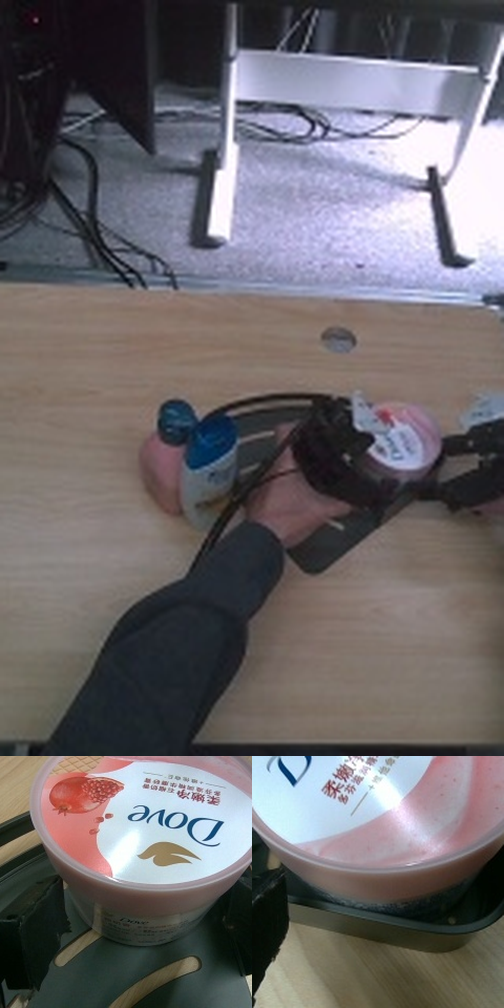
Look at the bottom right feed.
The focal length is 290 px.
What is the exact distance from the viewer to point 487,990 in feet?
0.408

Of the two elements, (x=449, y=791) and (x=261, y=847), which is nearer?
(x=449, y=791)

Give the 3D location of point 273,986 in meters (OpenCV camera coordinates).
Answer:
(-0.047, 0.047, 0.131)

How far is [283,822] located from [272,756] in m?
0.026

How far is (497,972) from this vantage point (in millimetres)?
127

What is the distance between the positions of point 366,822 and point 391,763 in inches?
0.81

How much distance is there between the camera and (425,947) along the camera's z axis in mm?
123

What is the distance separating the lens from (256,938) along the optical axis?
0.069 m

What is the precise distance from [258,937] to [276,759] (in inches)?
2.10

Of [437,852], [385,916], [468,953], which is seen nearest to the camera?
[437,852]

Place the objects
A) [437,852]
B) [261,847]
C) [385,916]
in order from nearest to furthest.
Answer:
1. [437,852]
2. [385,916]
3. [261,847]

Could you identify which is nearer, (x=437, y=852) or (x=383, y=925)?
(x=437, y=852)

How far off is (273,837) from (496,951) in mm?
106

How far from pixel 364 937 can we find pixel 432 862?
0.073 m

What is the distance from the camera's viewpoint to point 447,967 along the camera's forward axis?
0.129 m

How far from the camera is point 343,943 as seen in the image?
13.5 cm

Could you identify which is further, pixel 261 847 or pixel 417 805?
pixel 261 847

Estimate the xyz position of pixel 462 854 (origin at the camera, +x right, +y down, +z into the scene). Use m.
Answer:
(0.020, -0.007, 0.068)

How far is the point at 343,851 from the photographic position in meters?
0.071

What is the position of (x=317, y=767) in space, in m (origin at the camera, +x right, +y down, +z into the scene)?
(-0.018, -0.034, 0.082)

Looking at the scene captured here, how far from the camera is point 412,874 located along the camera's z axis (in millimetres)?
69

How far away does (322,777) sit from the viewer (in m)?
0.080
